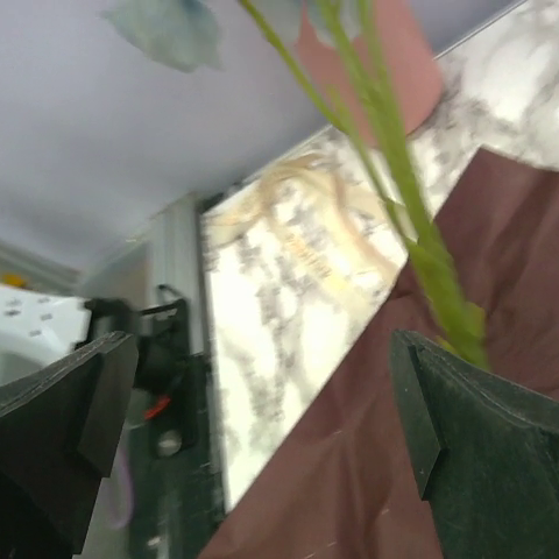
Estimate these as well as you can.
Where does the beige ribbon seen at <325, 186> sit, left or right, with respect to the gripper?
right

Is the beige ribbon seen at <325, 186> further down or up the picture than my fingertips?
up

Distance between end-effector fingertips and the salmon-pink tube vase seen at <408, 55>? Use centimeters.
40.3 centimeters

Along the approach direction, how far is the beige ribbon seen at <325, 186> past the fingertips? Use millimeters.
361 millimeters

